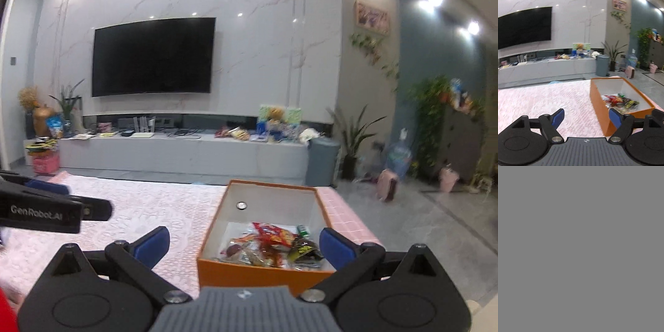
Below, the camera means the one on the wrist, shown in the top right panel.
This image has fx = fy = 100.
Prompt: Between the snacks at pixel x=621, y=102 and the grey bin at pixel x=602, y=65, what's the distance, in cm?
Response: 149.1 centimetres

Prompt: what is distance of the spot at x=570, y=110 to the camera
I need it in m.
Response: 0.475 metres

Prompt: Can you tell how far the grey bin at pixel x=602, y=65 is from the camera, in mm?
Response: 1882 millimetres

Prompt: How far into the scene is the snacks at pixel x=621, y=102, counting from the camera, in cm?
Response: 47.4 centimetres

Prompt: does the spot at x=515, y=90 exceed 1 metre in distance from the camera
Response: Nope

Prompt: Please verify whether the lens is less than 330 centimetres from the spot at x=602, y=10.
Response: Yep

